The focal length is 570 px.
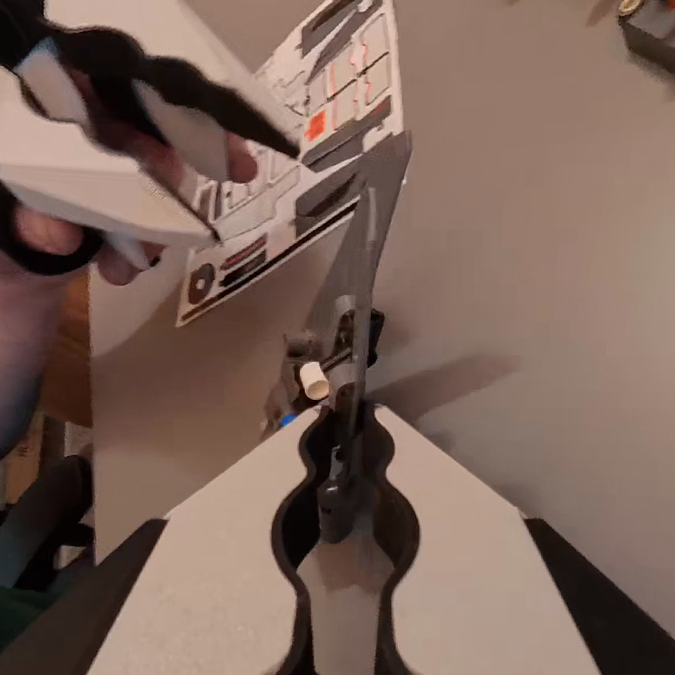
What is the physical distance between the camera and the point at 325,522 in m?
0.165

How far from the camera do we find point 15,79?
19.3 centimetres

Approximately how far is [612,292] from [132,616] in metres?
0.144

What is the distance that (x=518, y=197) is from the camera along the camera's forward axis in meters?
0.198

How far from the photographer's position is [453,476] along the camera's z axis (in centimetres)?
10.1

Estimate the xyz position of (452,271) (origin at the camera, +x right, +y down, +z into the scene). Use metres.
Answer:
(0.040, -0.020, 0.204)

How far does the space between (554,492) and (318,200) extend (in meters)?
0.180

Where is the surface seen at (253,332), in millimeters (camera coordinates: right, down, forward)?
(-38, 0, 272)

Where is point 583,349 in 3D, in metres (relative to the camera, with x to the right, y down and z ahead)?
(0.068, 0.005, 0.158)

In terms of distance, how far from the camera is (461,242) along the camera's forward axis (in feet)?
0.679

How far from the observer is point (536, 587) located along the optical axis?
0.247 ft

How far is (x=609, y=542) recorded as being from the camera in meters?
0.129

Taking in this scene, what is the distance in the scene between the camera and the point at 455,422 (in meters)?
0.174

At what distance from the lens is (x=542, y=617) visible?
0.070 m
